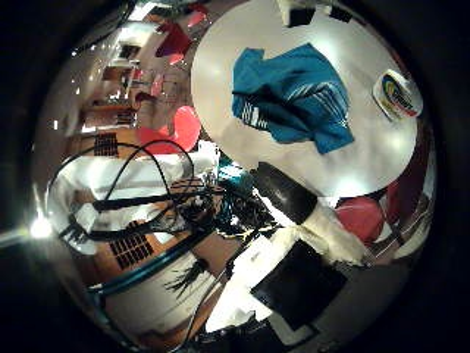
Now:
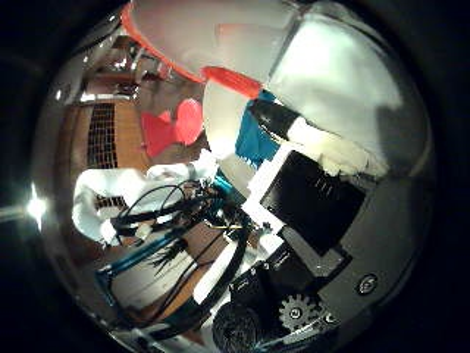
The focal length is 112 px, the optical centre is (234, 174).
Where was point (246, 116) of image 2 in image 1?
[237, 75]
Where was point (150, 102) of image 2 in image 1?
[149, 125]
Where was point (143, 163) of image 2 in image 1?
hidden
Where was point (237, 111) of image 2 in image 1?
[227, 79]
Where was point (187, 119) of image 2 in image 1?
[184, 126]
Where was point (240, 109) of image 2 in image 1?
[230, 76]
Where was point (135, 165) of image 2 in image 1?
hidden
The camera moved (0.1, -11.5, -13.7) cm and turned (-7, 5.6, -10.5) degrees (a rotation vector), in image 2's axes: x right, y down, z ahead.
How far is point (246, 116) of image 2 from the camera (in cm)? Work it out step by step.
Match in image 1: (237, 75)
Lens distortion: too large to triangulate
Depth by eye ≈ 36.0 cm
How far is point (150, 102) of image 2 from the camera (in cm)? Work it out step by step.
Match in image 1: (149, 125)
Lens distortion: too large to triangulate
Depth by eye ≈ 201.7 cm
